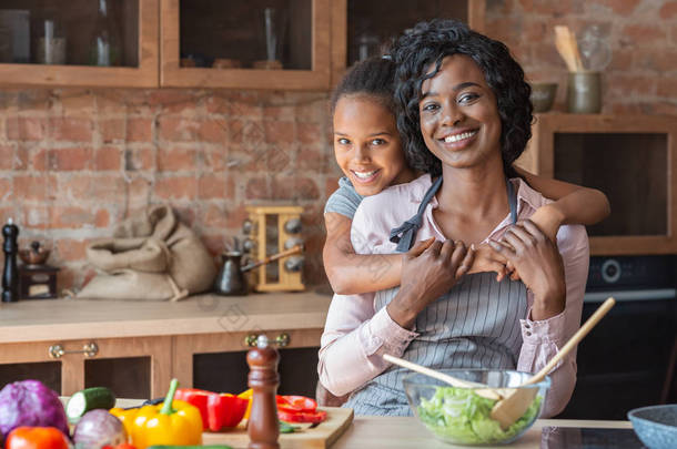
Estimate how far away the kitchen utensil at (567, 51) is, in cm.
340.4
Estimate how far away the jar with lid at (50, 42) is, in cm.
293.0
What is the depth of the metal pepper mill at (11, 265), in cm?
307.8
